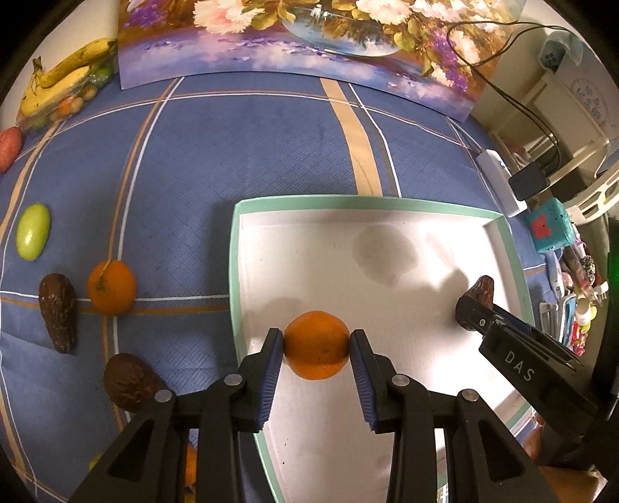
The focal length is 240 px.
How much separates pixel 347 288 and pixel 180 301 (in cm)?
11.3

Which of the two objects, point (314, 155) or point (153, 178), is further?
point (314, 155)

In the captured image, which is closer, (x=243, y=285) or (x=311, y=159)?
(x=243, y=285)

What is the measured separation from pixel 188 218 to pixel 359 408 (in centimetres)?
17.8

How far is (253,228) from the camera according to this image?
0.157 m

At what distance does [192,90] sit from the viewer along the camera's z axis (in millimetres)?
190

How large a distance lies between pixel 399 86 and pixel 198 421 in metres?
0.434

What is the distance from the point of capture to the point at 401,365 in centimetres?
15.6

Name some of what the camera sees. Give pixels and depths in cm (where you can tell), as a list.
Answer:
- green fruit [33,231]
- tray [233,271]: 12.1 cm
- orange [316,345]: 11.5 cm
- painting [302,43]
- desk [252,147]: 17.9 cm

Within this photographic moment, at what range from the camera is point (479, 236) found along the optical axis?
22.5 cm

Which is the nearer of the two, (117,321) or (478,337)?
(117,321)

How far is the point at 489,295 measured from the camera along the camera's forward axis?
0.531 ft

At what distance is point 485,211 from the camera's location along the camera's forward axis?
202mm

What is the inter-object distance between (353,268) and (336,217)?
1.55 inches

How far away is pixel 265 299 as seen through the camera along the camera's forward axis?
14.7 centimetres

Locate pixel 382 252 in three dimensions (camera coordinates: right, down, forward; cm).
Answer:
(5.4, -1.5, 18.0)

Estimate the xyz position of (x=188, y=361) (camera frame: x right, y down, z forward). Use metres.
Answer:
(-0.076, 0.055, 0.125)

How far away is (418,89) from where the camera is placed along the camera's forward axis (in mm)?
271
